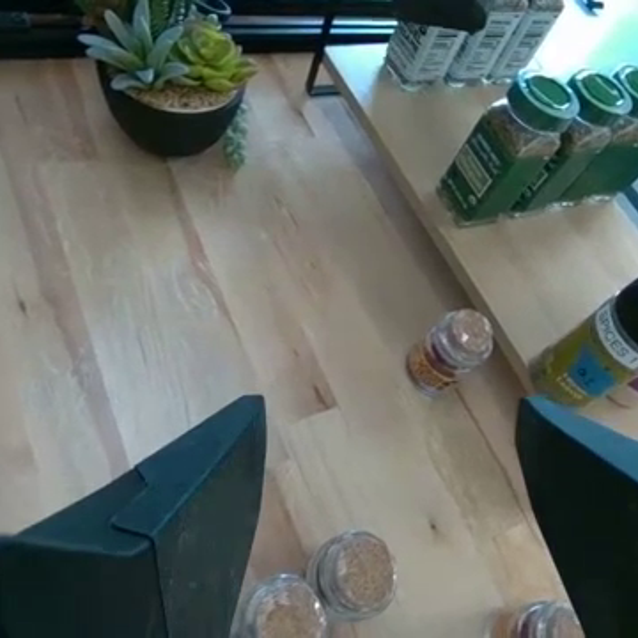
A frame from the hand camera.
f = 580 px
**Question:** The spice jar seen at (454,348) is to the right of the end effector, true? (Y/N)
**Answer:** Y

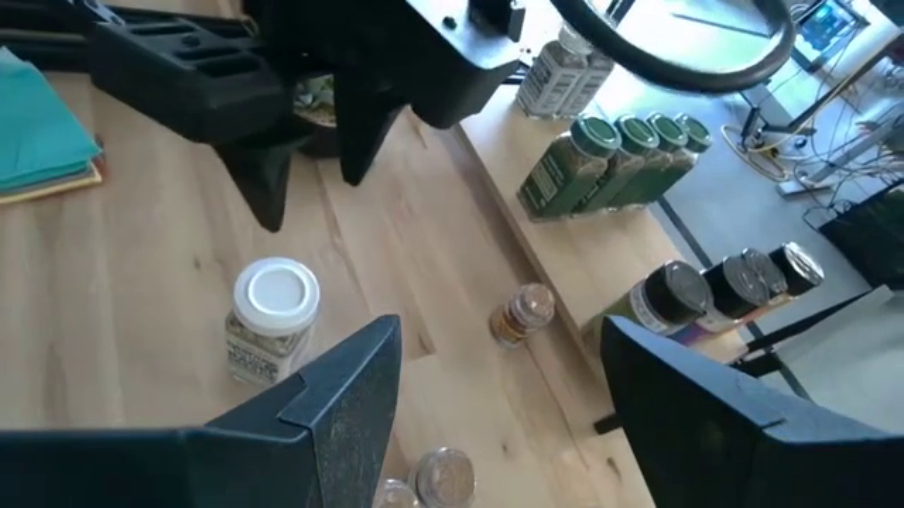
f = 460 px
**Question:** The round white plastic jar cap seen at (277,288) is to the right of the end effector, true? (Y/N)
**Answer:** N

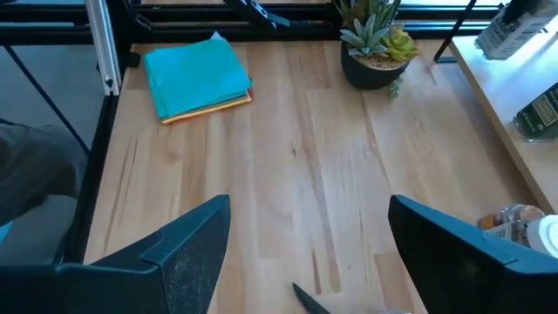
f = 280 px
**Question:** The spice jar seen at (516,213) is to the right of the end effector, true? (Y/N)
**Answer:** Y

